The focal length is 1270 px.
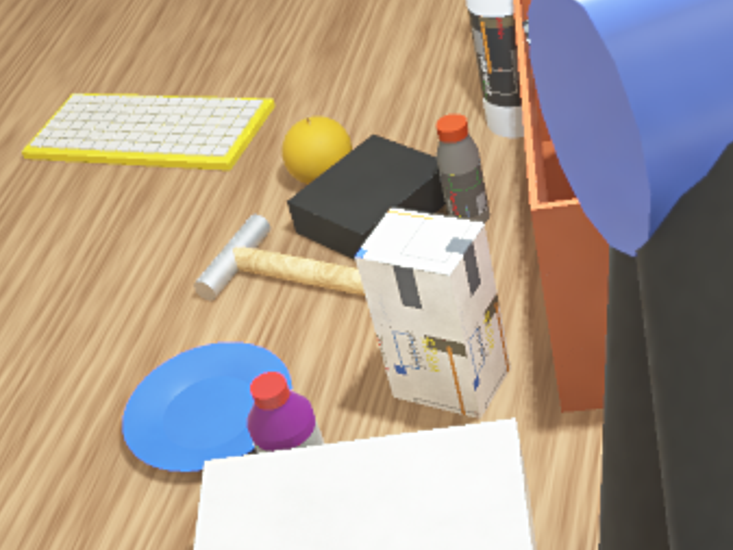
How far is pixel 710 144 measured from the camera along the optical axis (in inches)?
14.13

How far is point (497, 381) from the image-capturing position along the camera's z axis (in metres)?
1.112

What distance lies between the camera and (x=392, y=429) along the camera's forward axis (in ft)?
3.635

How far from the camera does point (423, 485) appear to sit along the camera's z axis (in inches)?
37.01

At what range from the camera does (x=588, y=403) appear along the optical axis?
3.525 feet

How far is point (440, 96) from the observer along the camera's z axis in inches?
58.84

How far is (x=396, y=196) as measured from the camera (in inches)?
50.75

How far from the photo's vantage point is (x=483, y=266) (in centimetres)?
104.4
